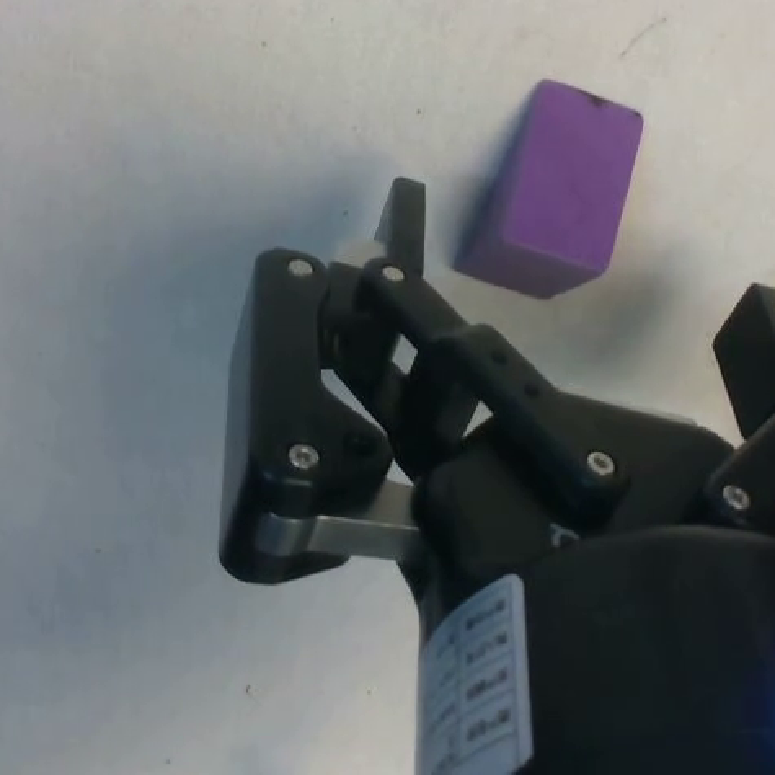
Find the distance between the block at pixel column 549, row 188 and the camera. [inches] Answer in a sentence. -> Looking through the camera, the block at pixel column 549, row 188 is about 9.4 inches away.
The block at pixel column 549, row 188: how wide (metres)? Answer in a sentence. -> The real-world width of the block at pixel column 549, row 188 is close to 0.034 metres.
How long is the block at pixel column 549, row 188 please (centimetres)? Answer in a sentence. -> End to end, the block at pixel column 549, row 188 spans about 5.6 centimetres.
